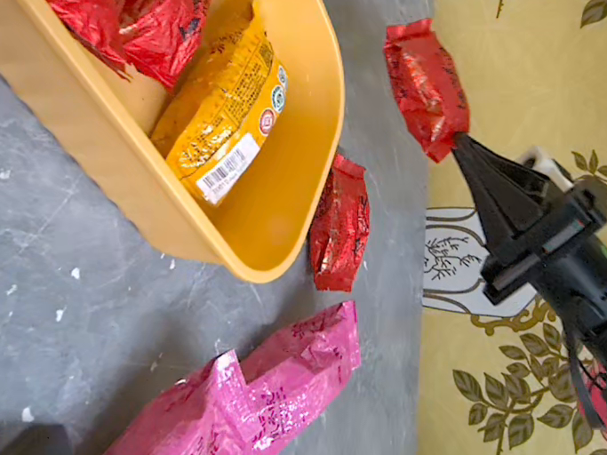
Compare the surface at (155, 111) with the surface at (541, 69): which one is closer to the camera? The surface at (155, 111) is the nearer one.
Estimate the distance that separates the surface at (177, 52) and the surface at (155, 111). Somewhere around 3.6 centimetres.
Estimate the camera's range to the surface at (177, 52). Looks like 29.6 centimetres.
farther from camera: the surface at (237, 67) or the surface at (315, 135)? The surface at (315, 135) is the farther one.
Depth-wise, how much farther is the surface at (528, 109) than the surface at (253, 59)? Close to 43.7 centimetres.
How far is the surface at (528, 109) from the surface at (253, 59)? Around 55.0 centimetres, point to point.
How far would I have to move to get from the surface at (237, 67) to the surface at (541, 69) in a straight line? 58.0 centimetres or so.
